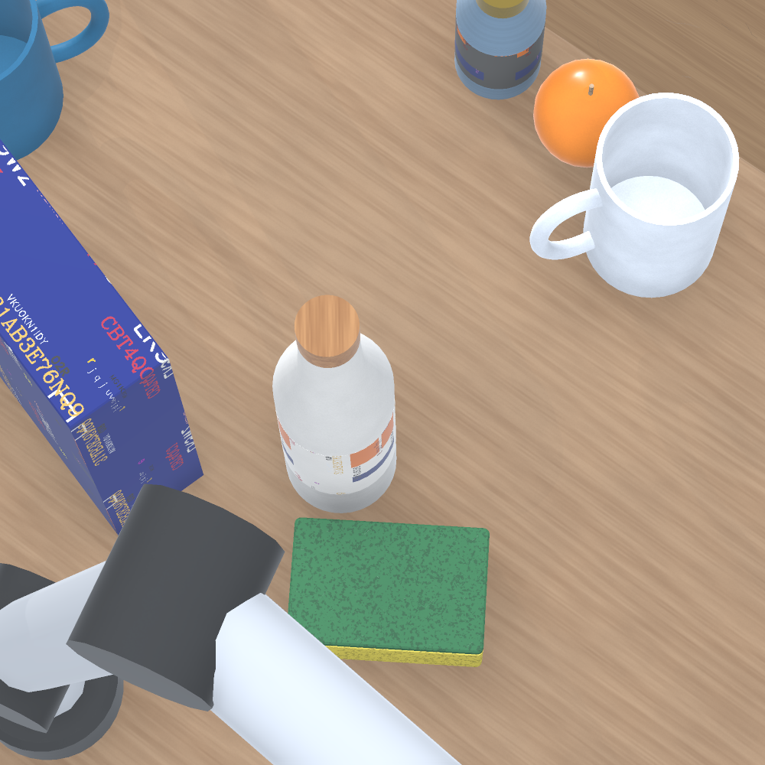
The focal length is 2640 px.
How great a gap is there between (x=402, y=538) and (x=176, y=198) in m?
0.24

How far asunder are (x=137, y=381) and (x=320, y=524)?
18.8cm

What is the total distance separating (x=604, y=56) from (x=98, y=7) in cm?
97.8

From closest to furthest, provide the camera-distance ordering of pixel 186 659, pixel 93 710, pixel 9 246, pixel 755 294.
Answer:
1. pixel 186 659
2. pixel 9 246
3. pixel 93 710
4. pixel 755 294

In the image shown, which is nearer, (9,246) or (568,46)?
(9,246)

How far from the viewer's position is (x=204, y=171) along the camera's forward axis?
58.43 inches

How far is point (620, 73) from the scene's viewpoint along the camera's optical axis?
4.753ft

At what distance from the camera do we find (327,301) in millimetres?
1216

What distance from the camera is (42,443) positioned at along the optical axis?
1.44 meters

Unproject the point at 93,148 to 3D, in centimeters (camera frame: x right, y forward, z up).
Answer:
(-16.3, 148.9, 13.2)

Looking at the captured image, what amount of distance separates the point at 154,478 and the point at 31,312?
0.549 feet

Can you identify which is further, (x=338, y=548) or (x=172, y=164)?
(x=172, y=164)

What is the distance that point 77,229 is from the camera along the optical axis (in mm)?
1475

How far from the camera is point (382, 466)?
1373 millimetres

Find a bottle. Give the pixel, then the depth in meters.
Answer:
(336,409), 1.271 meters

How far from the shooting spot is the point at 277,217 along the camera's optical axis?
1.48 metres

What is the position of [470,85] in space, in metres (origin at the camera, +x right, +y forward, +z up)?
(0.050, 1.489, 0.167)

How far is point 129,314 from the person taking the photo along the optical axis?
4.062ft

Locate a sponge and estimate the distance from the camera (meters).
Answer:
(392, 590), 1.371 meters
